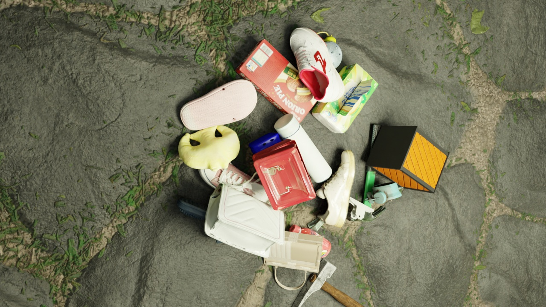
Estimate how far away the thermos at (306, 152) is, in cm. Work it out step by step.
Edge pixels: (280, 117), (326, 179)
Real size parallel to the image plane ≈ 22.6 cm
Size in the image = sqrt((326 - 280)^2 + (179 - 117)^2) = 77 px
Focal length ≈ 390 px
Depth = focal length * real size / size in the image = 390 * 22.6 / 77 = 114.5 cm
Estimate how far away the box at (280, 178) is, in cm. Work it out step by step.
Edge pixels: (271, 145), (295, 204)
Real size parallel to the image plane ≈ 17.2 cm
Size in the image = sqrt((295 - 271)^2 + (204 - 145)^2) = 64 px
Depth = focal length * real size / size in the image = 390 * 17.2 / 64 = 104.8 cm
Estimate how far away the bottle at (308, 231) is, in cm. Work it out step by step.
Edge pixels: (293, 224), (328, 254)
Real size parallel to the image plane ≈ 14.3 cm
Size in the image = sqrt((328 - 293)^2 + (254 - 224)^2) = 46 px
Depth = focal length * real size / size in the image = 390 * 14.3 / 46 = 121.2 cm
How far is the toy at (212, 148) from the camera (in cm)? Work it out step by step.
Edge pixels: (178, 148), (240, 148)
Real size parallel to the image plane ≈ 16.7 cm
Size in the image = 240 - 178 = 62 px
Depth = focal length * real size / size in the image = 390 * 16.7 / 62 = 105.0 cm
